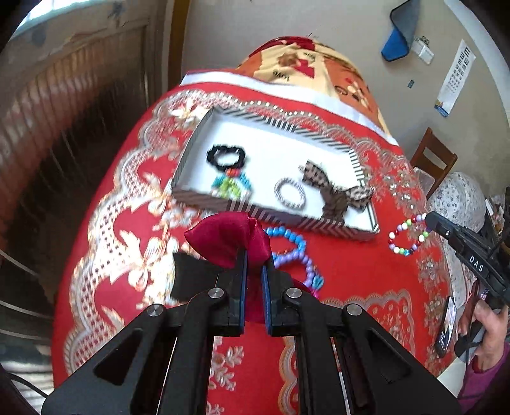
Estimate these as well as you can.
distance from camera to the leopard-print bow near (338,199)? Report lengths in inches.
~12.6 inches
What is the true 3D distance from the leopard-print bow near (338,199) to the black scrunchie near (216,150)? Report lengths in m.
~0.225 meters
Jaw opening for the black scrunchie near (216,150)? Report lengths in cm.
~6.3 centimeters
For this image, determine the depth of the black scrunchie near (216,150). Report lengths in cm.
~31.5 centimeters
